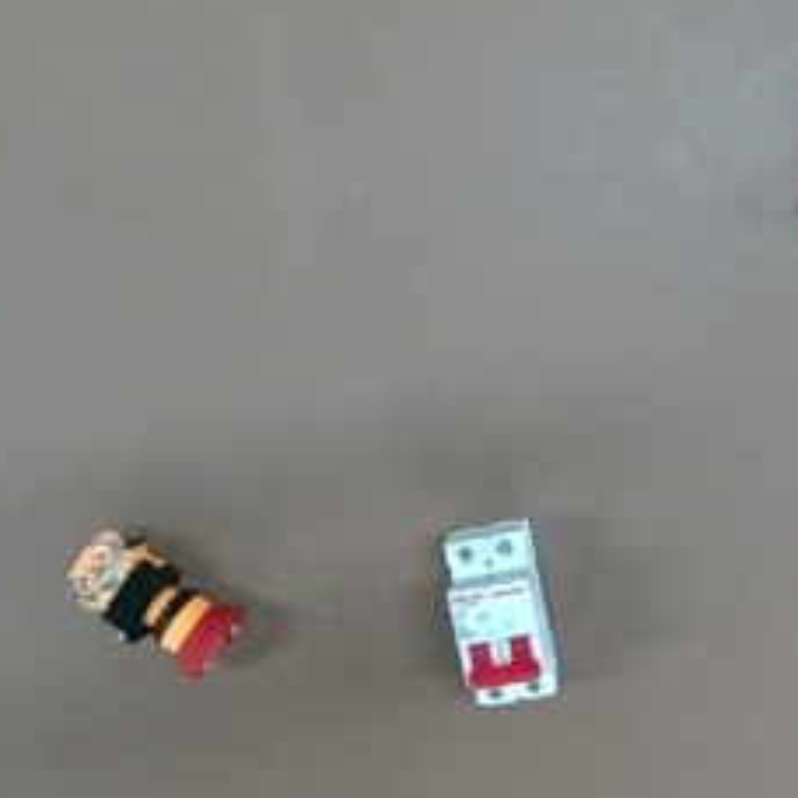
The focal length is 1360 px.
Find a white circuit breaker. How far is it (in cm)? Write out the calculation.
Pixel: (498, 617)
Edge pixels: (482, 530), (515, 702)
Span in the image = sqrt((515 - 482)^2 + (702 - 530)^2) = 175 px
True span: about 7.6 cm
Depth = focal length * true span / span in the image = 1360 * 7.6 / 175 = 59.1 cm
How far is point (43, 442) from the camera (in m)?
0.643
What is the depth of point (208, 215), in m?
0.622
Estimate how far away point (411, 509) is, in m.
0.639
